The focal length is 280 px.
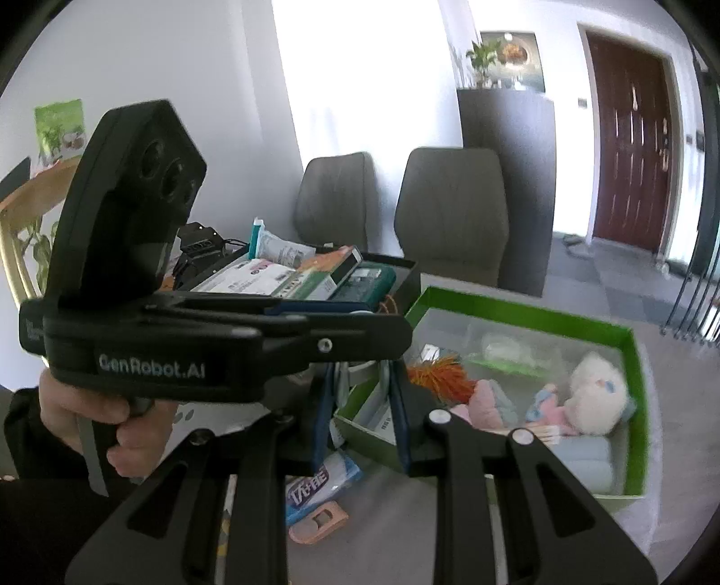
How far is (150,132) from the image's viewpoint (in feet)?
0.20

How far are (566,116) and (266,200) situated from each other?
247.5 cm

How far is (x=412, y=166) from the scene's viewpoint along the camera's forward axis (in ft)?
3.38

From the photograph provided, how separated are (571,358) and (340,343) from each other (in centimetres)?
28.6

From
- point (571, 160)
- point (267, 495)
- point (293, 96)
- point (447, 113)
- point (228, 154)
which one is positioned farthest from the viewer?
point (571, 160)

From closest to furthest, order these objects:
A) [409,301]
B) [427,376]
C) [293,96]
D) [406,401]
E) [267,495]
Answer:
[267,495]
[406,401]
[427,376]
[409,301]
[293,96]

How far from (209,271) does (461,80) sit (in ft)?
3.75

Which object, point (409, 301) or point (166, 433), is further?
point (409, 301)

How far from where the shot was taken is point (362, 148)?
1.19 m

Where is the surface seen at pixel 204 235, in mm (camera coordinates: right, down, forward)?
(-322, -117, 495)

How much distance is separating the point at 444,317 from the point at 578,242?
2.57 meters

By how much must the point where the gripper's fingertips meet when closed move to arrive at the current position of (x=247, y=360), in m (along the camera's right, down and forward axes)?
(-0.029, -0.020, -0.067)

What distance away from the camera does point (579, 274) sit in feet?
5.34

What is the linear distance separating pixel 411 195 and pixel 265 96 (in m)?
0.91

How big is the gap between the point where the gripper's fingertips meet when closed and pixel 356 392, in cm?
11.0

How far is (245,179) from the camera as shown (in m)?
1.14

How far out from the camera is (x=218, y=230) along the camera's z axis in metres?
1.09

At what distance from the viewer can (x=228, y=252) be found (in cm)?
54.1

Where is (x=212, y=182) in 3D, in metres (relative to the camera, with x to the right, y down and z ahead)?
(-0.644, -0.475, 1.003)

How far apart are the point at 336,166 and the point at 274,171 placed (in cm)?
32.2

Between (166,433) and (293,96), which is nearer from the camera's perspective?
(166,433)

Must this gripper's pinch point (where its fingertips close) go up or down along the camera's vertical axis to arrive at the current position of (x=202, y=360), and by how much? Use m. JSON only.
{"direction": "up", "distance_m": 0.020}

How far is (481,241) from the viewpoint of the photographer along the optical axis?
98.7 centimetres

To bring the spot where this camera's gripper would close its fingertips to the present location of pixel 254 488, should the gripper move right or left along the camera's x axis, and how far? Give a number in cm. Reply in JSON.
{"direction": "left", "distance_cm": 2.7}

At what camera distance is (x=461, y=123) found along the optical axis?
2.962 feet

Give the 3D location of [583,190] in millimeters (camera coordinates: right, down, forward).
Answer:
(2024, -935, 1789)

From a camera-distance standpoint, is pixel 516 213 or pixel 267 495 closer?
pixel 267 495
